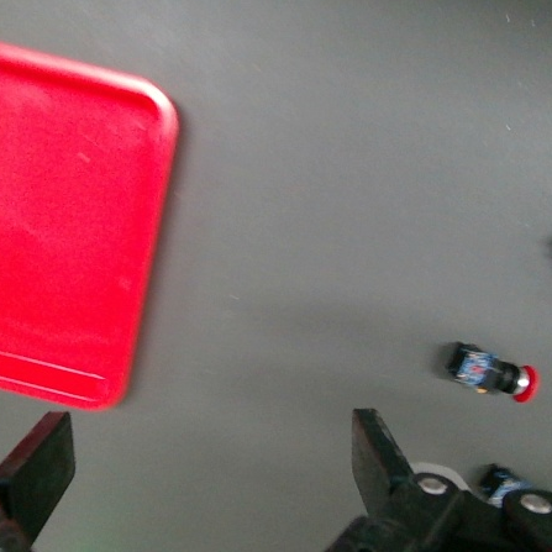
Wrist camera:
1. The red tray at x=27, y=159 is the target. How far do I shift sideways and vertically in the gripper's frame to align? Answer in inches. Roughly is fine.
Left by 8 in; up by 5 in
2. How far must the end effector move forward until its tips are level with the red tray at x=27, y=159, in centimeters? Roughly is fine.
32 cm
